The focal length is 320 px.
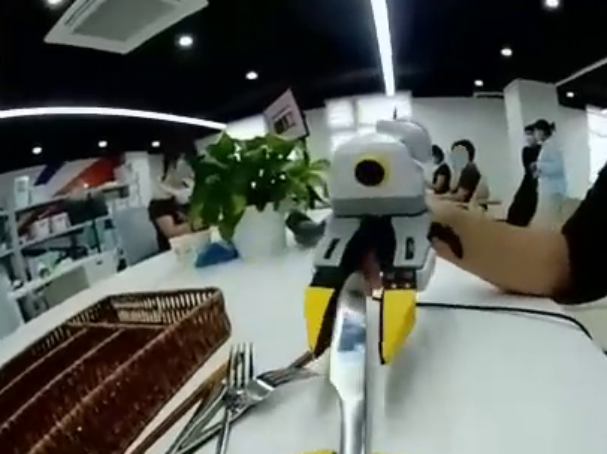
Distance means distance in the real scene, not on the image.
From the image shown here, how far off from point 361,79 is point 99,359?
4858mm

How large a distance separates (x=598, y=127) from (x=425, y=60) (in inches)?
115.61

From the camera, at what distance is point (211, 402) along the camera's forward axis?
20.9 cm

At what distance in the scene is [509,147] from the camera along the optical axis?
12.905 ft

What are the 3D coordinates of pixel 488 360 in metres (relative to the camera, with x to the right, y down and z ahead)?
(0.147, 0.102, 0.204)

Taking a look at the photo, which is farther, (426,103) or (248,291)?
(426,103)

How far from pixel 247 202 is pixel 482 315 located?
0.57 metres

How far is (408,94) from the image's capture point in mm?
4552

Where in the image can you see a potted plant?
(254, 181)

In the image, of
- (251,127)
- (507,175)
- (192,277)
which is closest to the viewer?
(192,277)

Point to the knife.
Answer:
[352,420]

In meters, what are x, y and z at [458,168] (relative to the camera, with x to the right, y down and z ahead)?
(1.385, -0.606, 2.643)

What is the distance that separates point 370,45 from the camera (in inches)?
132.27

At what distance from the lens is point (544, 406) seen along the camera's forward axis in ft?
0.44

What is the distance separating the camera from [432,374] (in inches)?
8.03

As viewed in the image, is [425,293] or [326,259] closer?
[326,259]

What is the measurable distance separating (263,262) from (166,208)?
1.01 m

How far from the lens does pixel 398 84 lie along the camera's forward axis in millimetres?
4454

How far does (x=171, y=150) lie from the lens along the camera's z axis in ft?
5.09

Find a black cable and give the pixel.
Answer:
(515, 309)
